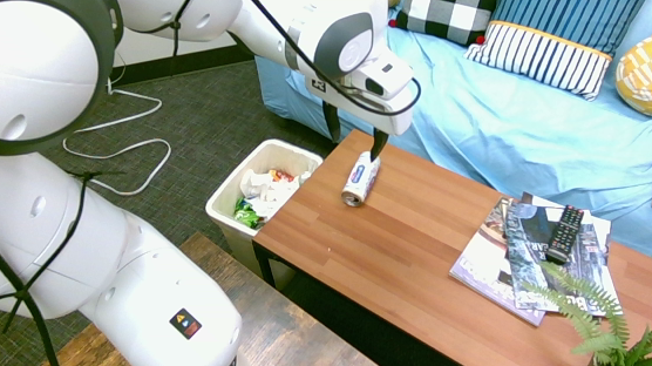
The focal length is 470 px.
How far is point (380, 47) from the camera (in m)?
0.680
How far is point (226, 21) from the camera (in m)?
0.386
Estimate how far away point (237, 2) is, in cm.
38.2
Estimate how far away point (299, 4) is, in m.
0.594
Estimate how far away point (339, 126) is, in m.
0.860
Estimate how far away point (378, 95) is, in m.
0.700
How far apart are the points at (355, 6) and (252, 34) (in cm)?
13.8
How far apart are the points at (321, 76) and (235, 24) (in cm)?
20.9
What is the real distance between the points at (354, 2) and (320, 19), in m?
0.052
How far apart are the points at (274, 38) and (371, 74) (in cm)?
15.6
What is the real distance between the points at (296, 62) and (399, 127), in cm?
20.6
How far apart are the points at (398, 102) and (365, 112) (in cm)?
7.5
